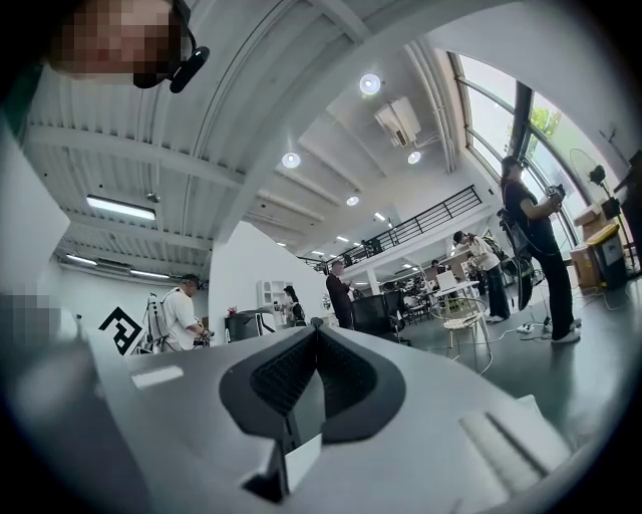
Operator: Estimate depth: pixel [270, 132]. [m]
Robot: 1.17 m from the camera.
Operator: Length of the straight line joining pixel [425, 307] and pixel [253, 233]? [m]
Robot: Around 5.33 m, point to point.
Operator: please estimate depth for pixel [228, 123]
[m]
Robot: Maybe 1.06 m.
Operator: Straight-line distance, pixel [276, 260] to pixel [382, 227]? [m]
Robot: Roughly 6.25 m in a straight line.
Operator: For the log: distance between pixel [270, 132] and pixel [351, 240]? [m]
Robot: Roughly 8.12 m in a straight line.
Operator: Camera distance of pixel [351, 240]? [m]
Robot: It's roughly 8.91 m from the lens.
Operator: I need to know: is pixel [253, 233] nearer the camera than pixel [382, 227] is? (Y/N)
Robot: Y
